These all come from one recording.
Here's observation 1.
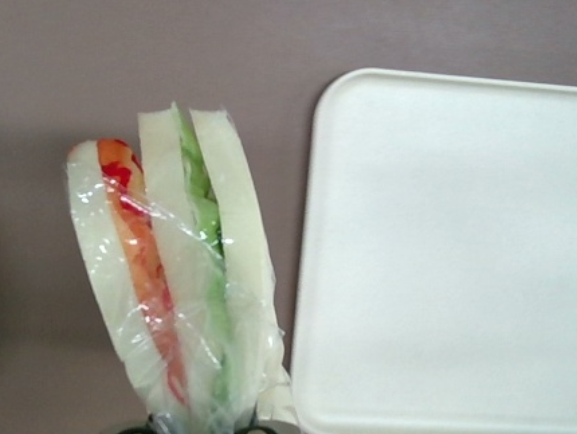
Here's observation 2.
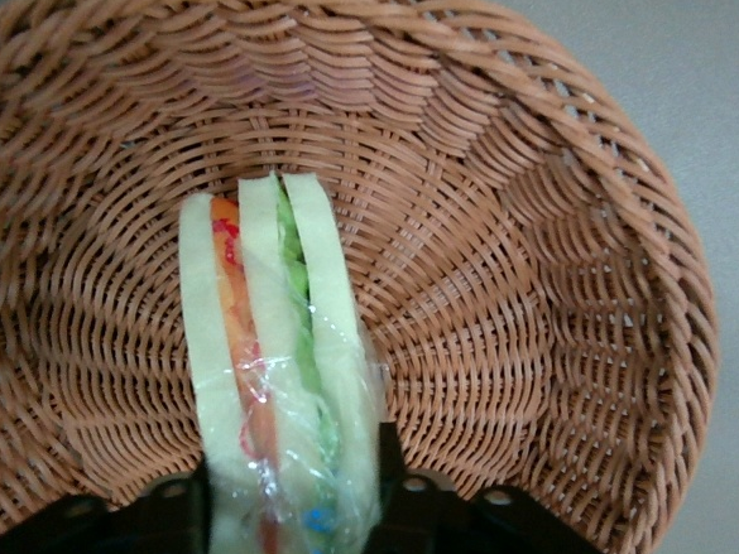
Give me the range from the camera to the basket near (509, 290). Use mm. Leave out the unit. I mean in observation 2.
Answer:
192
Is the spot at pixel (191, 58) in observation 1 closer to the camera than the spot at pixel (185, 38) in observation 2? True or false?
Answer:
False.
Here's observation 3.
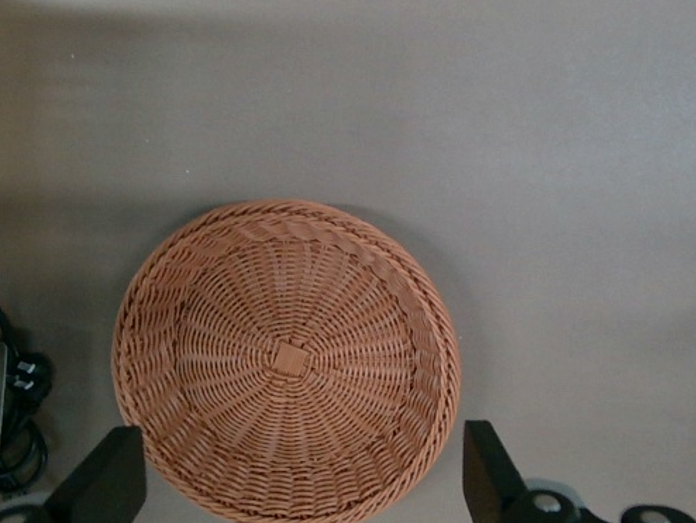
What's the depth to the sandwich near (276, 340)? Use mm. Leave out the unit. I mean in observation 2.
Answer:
137
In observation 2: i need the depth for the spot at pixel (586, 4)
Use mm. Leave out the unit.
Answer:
177
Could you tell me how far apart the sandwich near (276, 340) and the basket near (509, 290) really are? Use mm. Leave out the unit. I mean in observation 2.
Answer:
99
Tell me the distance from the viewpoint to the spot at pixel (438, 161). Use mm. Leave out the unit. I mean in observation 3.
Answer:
468
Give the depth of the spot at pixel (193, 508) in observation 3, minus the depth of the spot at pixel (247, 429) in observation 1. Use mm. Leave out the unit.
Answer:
440
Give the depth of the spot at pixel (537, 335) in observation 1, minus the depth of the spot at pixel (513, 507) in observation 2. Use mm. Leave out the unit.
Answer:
283
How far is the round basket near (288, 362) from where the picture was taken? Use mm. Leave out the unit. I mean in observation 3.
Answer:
501
